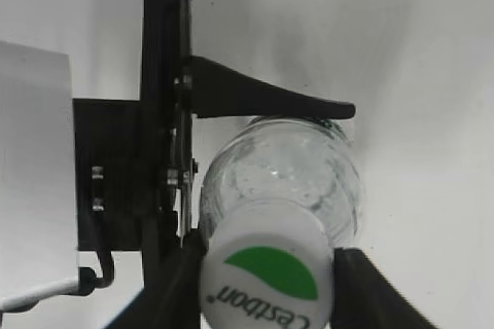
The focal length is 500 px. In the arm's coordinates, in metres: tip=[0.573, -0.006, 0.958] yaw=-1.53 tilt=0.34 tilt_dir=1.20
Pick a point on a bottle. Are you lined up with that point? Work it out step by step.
Bottle: pixel (267, 211)
Going straight down, the gripper lands at: (268, 285)
Error right in the picture ~ -0.002 m
Error up in the picture ~ 0.017 m
Picture right, in the arm's axes = (cos(yaw), sin(yaw)) = (cos(-1.53), sin(-1.53)) = (0.041, -0.999)
Picture up, in the arm's axes = (-sin(yaw), cos(yaw)) = (0.999, 0.041)
Move = error right * picture right + error up * picture up = -0.002 * (0.041, -0.999) + 0.017 * (0.999, 0.041) = (0.017, 0.003) m
New position = tip + move = (0.573, -0.006) + (0.017, 0.003) = (0.590, -0.003) m
Length of the move = sqrt(0.017**2 + 0.003**2) = 0.017 m
Lined up (within 0.02 m)? 0.017 < 0.02, so yes
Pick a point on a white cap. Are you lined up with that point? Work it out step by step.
White cap: pixel (267, 267)
Going straight down, the gripper lands at: (268, 285)
Error right in the picture ~ 0.000 m
Error up in the picture ~ 0.007 m
Picture right, in the arm's axes = (cos(yaw), sin(yaw)) = (cos(-1.53), sin(-1.53)) = (0.041, -0.999)
Picture up, in the arm's axes = (-sin(yaw), cos(yaw)) = (0.999, 0.041)
Move = error right * picture right + error up * picture up = 0.000 * (0.041, -0.999) + 0.007 * (0.999, 0.041) = (0.007, 0.000) m
New position = tip + move = (0.573, -0.006) + (0.007, 0.000) = (0.580, -0.006) m
Length of the move = sqrt(0.007**2 + 0.000**2) = 0.007 m
Lined up (within 0.02 m)? 0.007 < 0.02, so yes
